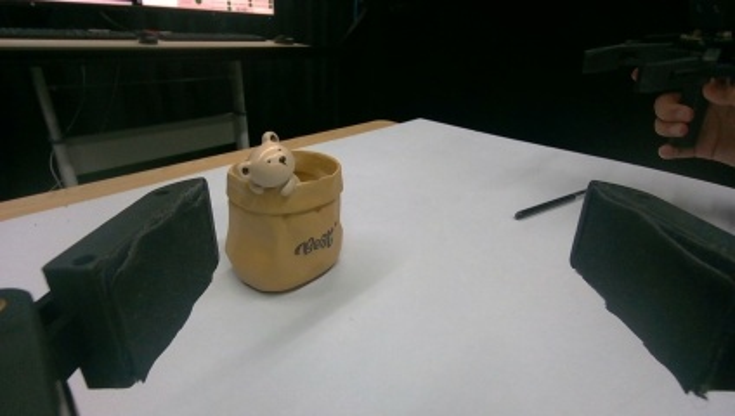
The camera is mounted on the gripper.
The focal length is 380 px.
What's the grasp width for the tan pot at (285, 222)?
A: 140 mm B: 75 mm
B: 75 mm
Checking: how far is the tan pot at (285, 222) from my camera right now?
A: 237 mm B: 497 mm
A: 237 mm
